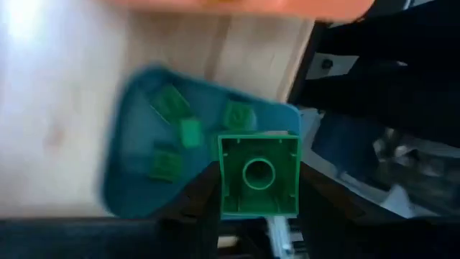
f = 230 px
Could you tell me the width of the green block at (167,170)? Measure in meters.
Somewhere near 0.037 meters.
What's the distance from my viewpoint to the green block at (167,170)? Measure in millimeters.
It's roughly 302 millimeters from the lens.
